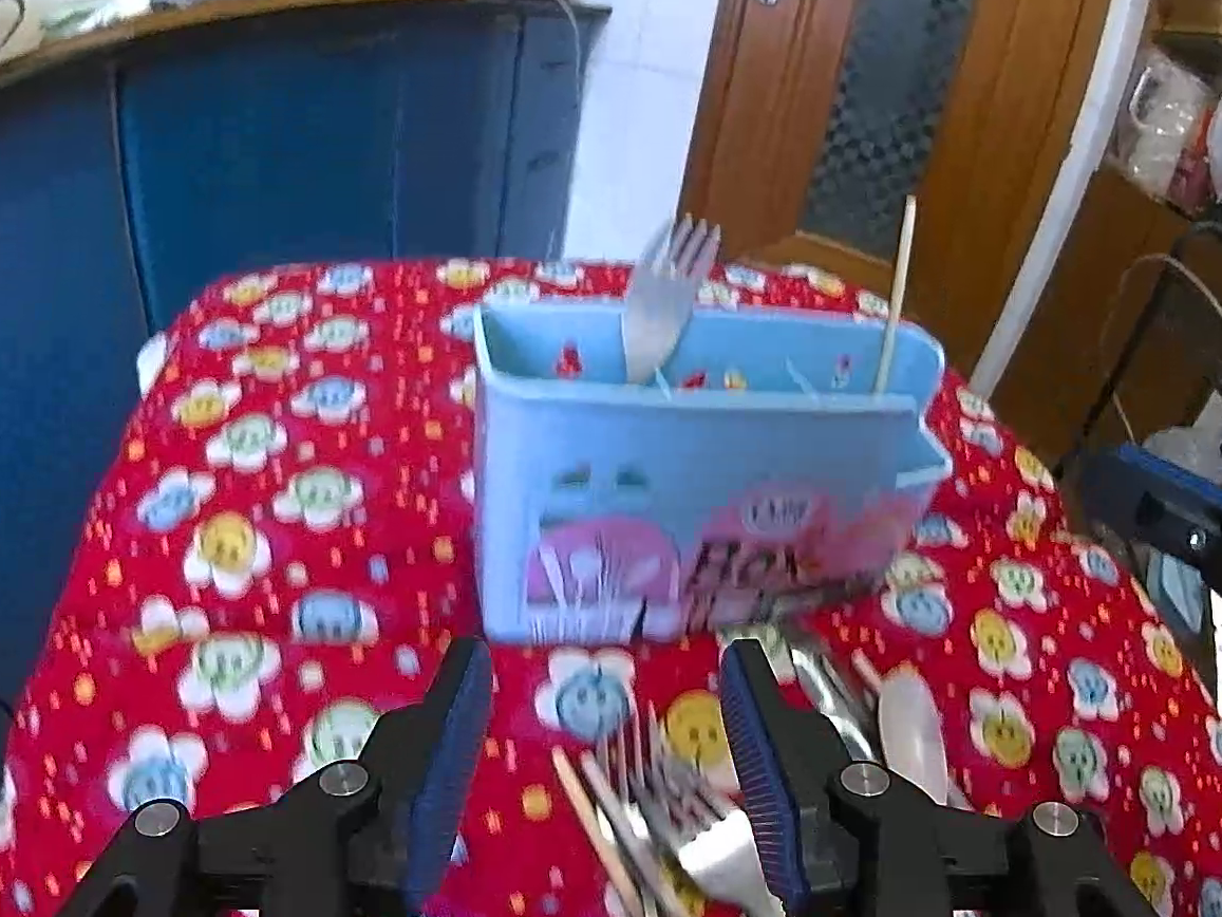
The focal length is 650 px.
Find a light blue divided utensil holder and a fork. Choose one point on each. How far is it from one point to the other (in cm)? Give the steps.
Light blue divided utensil holder: at (770, 489), depth ≈ 21.2 cm
Fork: at (664, 284), depth ≈ 22.0 cm
Difference in the image plane ≈ 7.9 cm
Depth difference = 22.0 - 21.2 = 0.8 cm
Distance = √(difference in the image plane² + depth difference²) = √(7.9² + 0.8²) = 7.9 cm
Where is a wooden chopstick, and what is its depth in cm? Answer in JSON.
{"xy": [617, 871], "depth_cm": 17.6}
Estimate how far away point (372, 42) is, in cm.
67.6
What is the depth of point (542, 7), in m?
1.016
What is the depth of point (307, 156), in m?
0.680
